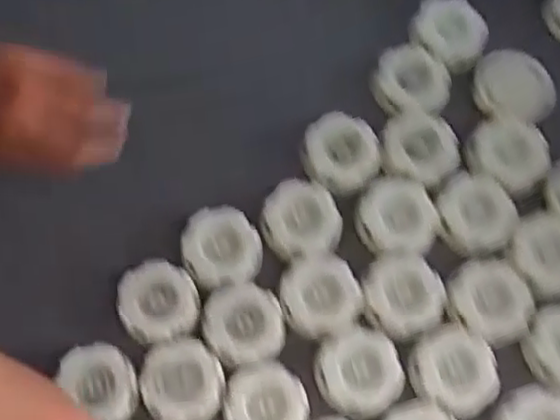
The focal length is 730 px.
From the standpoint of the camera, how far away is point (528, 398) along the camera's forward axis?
0.600 meters

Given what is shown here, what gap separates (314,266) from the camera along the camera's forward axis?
2.126 feet

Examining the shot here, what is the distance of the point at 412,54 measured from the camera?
2.608 feet

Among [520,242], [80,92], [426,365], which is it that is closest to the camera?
[80,92]

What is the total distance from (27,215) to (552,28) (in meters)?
0.566

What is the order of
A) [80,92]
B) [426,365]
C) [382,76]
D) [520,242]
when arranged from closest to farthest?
[80,92] < [426,365] < [520,242] < [382,76]

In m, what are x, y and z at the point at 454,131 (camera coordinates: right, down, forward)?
(0.174, -0.078, 0.755)

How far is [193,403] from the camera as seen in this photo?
1.880 feet

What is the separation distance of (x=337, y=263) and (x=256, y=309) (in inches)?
3.62

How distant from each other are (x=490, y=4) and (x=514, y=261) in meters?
0.291

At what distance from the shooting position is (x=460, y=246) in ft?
2.204

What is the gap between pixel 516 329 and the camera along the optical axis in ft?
2.072

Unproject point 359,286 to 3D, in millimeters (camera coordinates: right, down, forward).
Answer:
(69, 66, 637)

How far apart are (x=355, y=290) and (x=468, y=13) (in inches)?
14.16

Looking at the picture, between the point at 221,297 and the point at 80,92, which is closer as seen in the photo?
the point at 80,92

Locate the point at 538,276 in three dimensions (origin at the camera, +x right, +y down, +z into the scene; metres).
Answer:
(0.226, 0.059, 0.657)

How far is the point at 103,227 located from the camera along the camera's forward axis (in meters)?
0.697

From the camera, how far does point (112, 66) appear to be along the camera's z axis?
2.725ft

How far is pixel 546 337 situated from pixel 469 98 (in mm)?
274

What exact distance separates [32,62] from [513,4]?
1.661 feet

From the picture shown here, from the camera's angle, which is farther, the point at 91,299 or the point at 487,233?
the point at 487,233

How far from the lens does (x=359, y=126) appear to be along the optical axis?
2.348 ft

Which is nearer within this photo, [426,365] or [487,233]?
[426,365]
